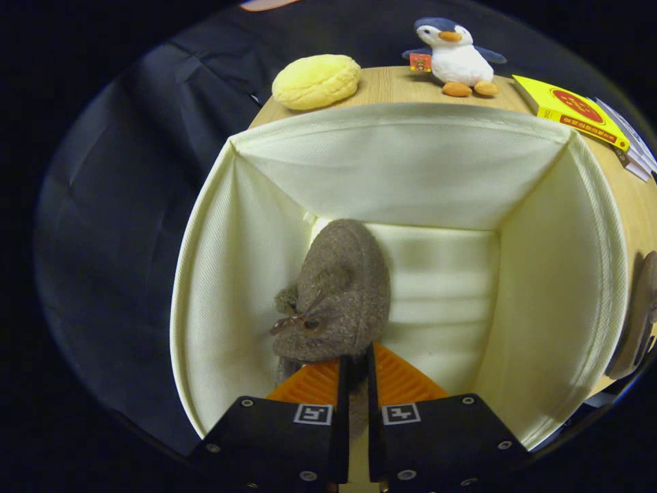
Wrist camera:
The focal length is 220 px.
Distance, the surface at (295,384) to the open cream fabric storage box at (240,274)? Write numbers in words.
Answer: Ninety-seven millimetres.
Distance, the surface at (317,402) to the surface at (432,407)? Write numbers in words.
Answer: Forty-seven millimetres.
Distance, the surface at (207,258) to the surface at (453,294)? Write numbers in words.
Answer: Two hundred fifteen millimetres.
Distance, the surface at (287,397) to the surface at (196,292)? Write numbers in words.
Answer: Eighty-seven millimetres.
